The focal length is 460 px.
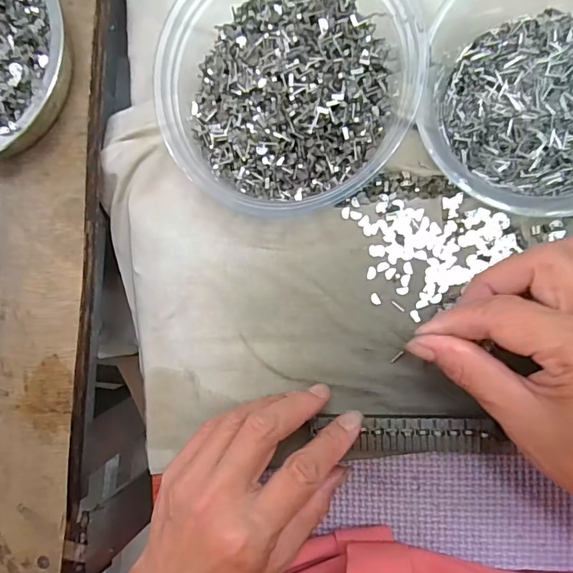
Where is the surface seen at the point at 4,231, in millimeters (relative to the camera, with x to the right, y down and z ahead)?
(-169, -32, 271)

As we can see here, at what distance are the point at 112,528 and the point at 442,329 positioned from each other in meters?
0.258

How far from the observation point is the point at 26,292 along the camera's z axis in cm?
26.6

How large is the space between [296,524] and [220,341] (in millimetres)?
110

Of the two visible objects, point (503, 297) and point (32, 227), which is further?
point (32, 227)

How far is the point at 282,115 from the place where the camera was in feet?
0.790

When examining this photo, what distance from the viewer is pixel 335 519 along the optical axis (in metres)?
0.257

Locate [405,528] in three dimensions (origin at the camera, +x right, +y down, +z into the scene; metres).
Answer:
(0.067, 0.138, 0.254)

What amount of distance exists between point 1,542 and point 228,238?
0.228m

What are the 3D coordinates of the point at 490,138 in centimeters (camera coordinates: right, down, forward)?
(10.4, -7.5, 25.3)

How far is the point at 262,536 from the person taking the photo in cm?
19.1

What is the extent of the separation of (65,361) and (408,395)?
7.75 inches

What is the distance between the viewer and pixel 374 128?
0.255 meters

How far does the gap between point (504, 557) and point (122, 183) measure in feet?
1.030

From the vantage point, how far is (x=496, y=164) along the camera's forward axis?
0.253 metres

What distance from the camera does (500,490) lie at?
25.0 cm

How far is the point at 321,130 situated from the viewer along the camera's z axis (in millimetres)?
246

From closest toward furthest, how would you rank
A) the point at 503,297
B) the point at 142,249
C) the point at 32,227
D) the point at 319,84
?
1. the point at 503,297
2. the point at 319,84
3. the point at 32,227
4. the point at 142,249

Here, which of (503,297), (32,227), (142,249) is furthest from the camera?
(142,249)

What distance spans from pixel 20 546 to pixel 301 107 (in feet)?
0.963

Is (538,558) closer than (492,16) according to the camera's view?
Yes

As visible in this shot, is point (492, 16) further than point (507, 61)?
Yes

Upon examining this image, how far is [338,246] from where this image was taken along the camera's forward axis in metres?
0.272
